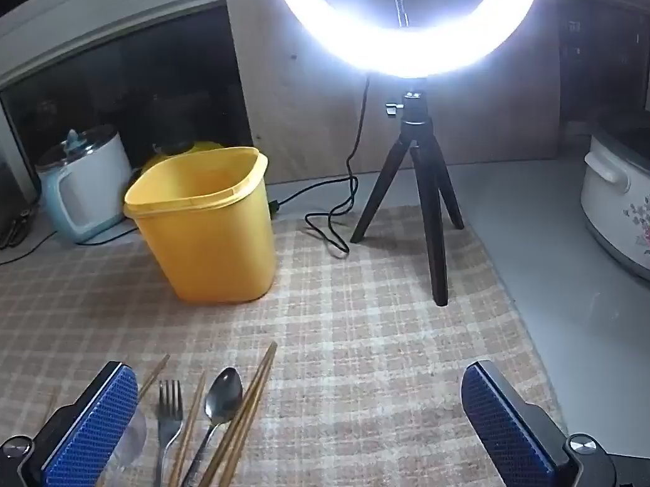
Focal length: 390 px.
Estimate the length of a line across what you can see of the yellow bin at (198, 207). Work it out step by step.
Real span ≈ 17.4 cm
Opposite edges: (193, 153), (206, 303)
Span in pixels = sqrt((206 - 193)^2 + (303 - 153)^2) = 151 px
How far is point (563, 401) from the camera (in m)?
0.26
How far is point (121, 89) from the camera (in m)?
0.67
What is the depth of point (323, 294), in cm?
41.9
